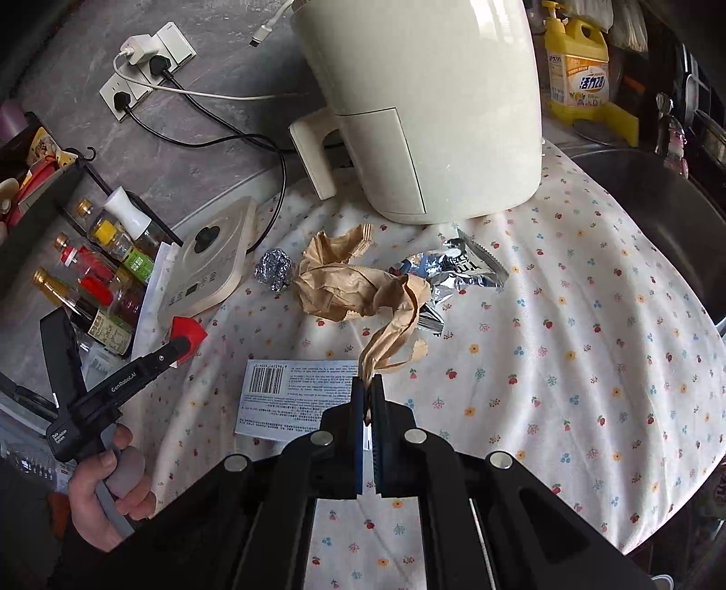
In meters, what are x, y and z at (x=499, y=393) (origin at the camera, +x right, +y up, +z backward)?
(0.095, -0.057, -0.172)

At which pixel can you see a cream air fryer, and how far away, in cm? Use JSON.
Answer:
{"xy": [427, 105], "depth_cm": 16.2}

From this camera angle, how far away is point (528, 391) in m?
0.164

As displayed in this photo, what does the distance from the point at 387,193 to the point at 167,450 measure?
369mm

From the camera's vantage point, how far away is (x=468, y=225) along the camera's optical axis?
256 millimetres

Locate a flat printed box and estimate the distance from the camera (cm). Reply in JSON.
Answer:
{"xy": [294, 400], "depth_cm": 19.2}

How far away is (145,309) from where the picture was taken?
1.212 feet

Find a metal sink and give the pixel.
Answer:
(658, 204)

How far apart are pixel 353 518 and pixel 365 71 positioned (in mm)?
321

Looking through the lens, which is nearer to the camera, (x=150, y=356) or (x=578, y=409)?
(x=578, y=409)

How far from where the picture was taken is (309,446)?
0.241 ft

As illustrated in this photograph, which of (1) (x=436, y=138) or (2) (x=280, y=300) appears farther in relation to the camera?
(2) (x=280, y=300)

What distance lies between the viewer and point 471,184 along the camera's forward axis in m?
0.222

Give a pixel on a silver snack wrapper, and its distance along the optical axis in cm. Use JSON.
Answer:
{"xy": [458, 272], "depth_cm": 22.3}

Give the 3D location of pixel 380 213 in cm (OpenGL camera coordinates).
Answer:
(1.9, 10.6, -29.2)

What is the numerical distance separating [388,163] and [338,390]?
18.8 cm

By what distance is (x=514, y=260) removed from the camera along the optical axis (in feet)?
0.719

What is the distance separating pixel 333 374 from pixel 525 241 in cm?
21.0

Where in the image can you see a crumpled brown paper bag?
[349, 291]

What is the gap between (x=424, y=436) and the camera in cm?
7.7

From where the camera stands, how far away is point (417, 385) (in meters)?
0.199

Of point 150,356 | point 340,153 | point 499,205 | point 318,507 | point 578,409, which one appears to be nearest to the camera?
point 578,409
